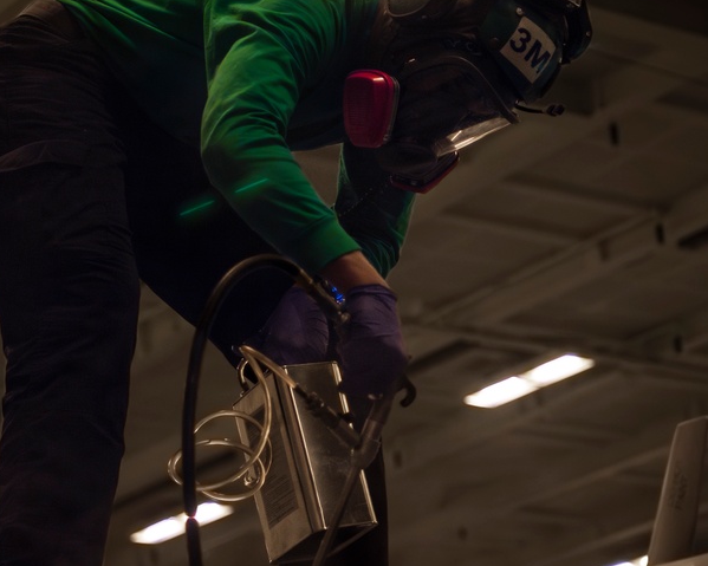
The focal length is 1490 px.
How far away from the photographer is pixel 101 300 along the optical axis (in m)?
2.63

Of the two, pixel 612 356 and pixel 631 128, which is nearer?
pixel 631 128

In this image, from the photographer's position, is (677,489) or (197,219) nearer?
(197,219)

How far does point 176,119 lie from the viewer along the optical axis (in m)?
2.95

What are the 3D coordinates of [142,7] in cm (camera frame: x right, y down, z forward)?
(-41, -53, 292)

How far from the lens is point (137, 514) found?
709 inches

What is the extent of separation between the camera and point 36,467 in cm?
248

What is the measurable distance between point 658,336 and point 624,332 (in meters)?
0.36

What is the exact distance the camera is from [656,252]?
509 inches

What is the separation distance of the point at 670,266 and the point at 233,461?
599 cm

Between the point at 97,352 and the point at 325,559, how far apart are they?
1.76 ft

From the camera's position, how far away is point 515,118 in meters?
3.12

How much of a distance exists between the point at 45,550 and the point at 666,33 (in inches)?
314

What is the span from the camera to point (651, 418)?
671 inches

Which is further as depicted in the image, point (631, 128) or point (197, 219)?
point (631, 128)

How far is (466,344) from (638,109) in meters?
4.30

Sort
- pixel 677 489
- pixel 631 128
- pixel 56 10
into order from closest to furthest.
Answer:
pixel 56 10 → pixel 677 489 → pixel 631 128

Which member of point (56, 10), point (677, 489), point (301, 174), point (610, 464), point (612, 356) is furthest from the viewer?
point (610, 464)

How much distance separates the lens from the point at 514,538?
20.9m

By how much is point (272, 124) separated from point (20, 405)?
649 mm

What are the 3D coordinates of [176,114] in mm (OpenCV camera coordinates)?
(-348, -332, 2943)

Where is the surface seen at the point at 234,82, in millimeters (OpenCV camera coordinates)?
(-205, -345, 2574)

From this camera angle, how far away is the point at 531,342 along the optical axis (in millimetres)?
14340
